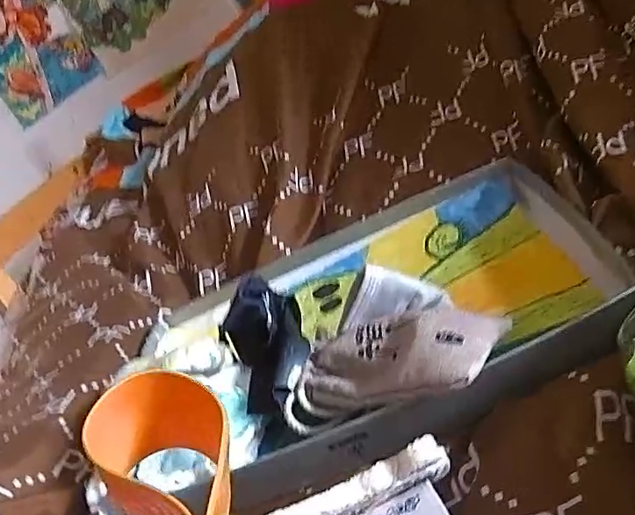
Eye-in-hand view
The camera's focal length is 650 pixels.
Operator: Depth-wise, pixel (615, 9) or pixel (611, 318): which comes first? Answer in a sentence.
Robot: Pretty sure it's pixel (611, 318).
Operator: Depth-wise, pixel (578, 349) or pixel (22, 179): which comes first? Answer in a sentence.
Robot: Pretty sure it's pixel (578, 349).
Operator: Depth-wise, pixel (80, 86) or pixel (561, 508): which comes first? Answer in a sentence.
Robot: Pretty sure it's pixel (561, 508).
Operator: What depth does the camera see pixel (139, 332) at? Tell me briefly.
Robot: Roughly 59 cm.
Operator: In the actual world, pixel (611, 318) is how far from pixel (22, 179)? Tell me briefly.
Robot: Around 139 cm, point to point.
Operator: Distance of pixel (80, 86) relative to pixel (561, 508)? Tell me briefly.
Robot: About 128 cm apart.
